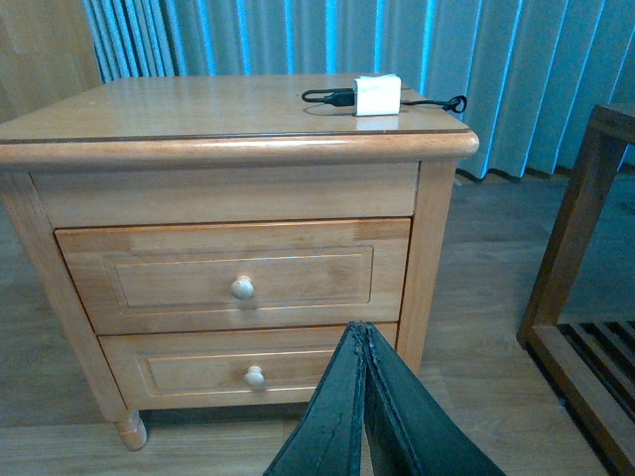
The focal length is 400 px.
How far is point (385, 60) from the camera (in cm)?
137.3
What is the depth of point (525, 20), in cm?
130.3
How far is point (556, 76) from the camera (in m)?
1.392
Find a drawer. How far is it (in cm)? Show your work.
Position in the image: (149, 280)
Edge pixels: (75, 282), (404, 271)
Span in the image = √((404 − 75)² + (282 − 271)²) = 329 px
Actual span ≈ 37.2 cm
Distance from the camera = focal length × actual span / span in the image = 400 × 37.2 / 329 = 45.2 cm
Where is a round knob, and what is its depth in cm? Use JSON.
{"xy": [243, 290], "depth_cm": 43.3}
